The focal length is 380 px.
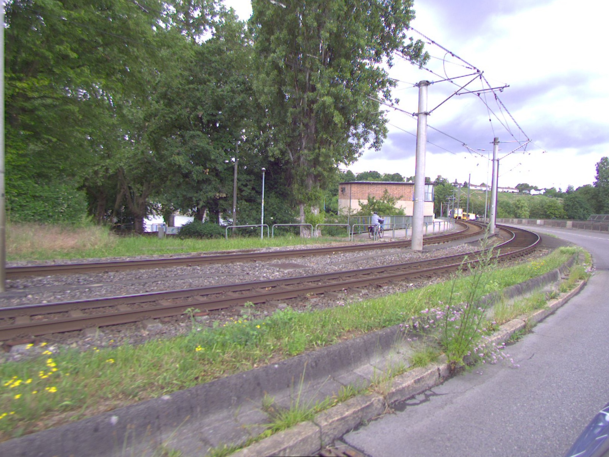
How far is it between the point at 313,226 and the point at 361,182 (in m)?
34.7

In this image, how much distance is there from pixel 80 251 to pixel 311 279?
742 cm

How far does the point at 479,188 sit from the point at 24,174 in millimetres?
77987

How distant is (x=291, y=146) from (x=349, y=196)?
1358 inches

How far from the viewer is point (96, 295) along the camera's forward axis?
687 centimetres

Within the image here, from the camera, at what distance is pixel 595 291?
27.8ft

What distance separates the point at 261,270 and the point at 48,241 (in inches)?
288

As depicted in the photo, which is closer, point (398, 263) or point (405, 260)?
point (398, 263)

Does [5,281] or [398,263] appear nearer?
[5,281]

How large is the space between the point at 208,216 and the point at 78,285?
17673mm

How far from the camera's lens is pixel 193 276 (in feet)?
28.1

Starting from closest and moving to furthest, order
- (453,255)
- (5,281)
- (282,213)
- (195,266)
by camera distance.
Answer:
(5,281), (195,266), (453,255), (282,213)

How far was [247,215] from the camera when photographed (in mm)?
24207

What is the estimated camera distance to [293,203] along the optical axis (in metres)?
30.1

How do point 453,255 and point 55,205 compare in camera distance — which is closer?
point 453,255

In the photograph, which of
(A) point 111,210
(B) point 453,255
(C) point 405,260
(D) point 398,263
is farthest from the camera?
(A) point 111,210

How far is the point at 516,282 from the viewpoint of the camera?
694 centimetres

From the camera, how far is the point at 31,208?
14.3 m

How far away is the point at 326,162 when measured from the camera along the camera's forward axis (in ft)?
68.0

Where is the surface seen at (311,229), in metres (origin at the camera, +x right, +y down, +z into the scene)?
(0.41, 0.07, 21.78)

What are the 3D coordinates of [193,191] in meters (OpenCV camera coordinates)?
(-6.58, -2.09, 22.39)

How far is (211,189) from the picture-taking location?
21.9 m

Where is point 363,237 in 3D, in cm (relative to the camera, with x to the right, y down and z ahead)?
(350, 54, 2242)
